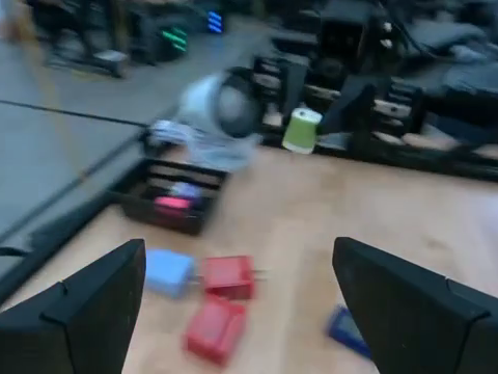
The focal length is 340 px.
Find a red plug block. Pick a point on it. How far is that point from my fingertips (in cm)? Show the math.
Where the fingertips would meet: at (238, 249), depth ≈ 11.0 cm
Red plug block: at (215, 331), depth ≈ 31.4 cm
Forward = object depth - fingertip depth = 31.4 - 11.0 = 20.4 cm
Right of the fingertips ≈ -0.3 cm
Down from the fingertips ≈ 11.3 cm
Distance = √(forward² + right² + down²) = √(20.4² + (-0.3)² + 11.3²) = 23.3 cm
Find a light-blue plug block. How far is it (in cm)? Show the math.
Position in the image: (170, 266)
Opposite edges: (161, 293), (173, 252)
Size in the image = √((173 - 161)² + (293 - 252)²) = 43 px
Real size ≈ 4.9 cm
Depth = focal length × real size / size in the image = 340 × 4.9 / 43 = 38.7 cm
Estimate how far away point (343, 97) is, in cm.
32.5
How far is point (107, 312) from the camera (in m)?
0.076
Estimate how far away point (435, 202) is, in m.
0.534
